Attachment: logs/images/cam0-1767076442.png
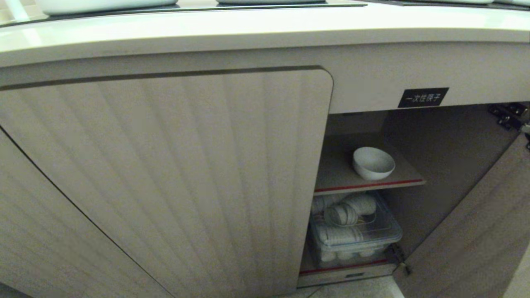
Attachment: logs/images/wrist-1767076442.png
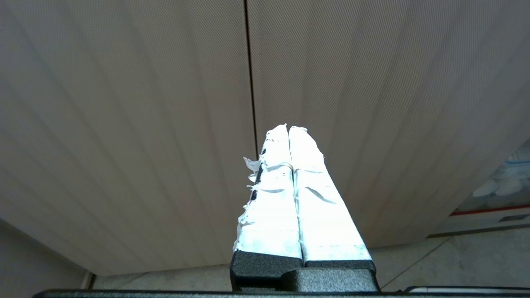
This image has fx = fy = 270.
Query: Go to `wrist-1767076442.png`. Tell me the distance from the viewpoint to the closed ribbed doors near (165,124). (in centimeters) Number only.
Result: 31.6
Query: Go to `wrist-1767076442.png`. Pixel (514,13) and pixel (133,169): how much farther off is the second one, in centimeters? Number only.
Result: 11.3
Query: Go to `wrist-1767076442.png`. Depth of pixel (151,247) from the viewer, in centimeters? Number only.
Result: 57.8
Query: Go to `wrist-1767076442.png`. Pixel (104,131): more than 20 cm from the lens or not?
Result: Yes.
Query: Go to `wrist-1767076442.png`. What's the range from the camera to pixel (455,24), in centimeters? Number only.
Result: 25.8
